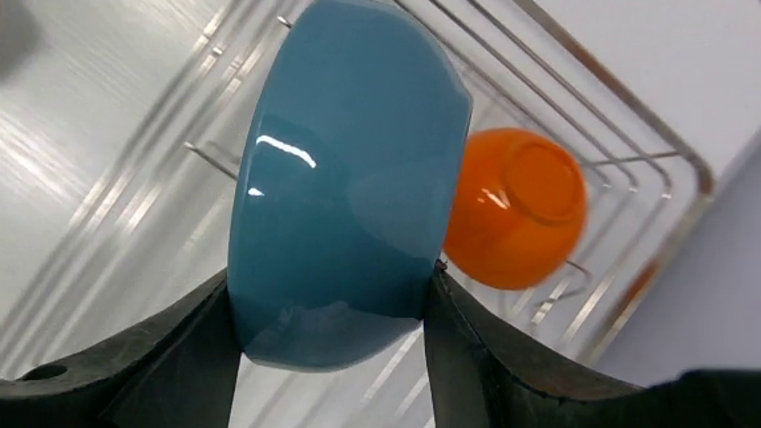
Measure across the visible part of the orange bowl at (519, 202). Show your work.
Actual span ~ 10.2 cm
Opposite edges: (501, 287), (536, 134)
Span in the image = sqrt((536 - 501)**2 + (287 - 134)**2) = 157 px
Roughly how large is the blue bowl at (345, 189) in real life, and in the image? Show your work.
Actual span ~ 9.8 cm
Opposite edges: (304, 369), (388, 5)
Span in the image = sqrt((388 - 304)**2 + (369 - 5)**2) = 374 px
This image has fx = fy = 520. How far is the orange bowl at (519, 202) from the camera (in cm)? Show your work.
Depth = focal length * actual span / span in the image = 520 * 10.2 / 157 = 33.8 cm
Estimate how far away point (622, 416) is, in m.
0.042
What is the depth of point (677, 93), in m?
0.435
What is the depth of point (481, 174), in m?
0.326
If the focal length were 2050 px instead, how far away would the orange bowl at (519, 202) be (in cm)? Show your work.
Depth = focal length * actual span / span in the image = 2050 * 10.2 / 157 = 133.2 cm
